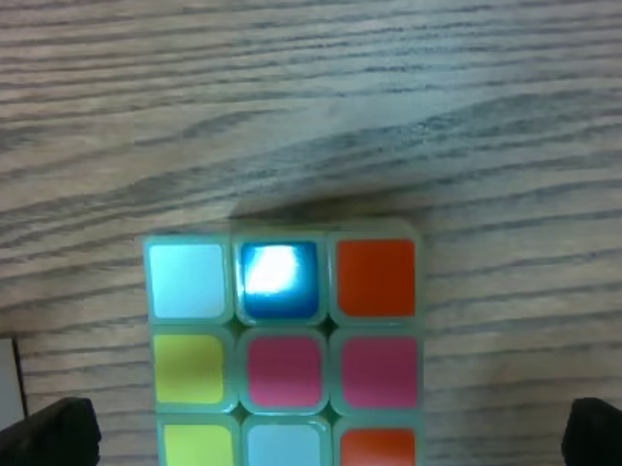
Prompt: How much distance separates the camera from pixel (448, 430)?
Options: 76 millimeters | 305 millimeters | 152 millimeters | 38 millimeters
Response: 152 millimeters

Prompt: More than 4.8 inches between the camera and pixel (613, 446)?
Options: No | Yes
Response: No

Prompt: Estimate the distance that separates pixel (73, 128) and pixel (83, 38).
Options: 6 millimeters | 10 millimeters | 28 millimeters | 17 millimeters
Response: 28 millimeters

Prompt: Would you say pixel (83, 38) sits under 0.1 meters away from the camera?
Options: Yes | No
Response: No

